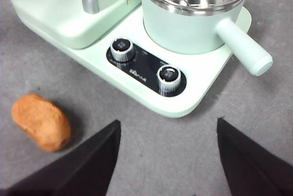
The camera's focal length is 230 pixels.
Operator: Whats the length of the potato at 41,122
Robot: 91 mm, roughly.
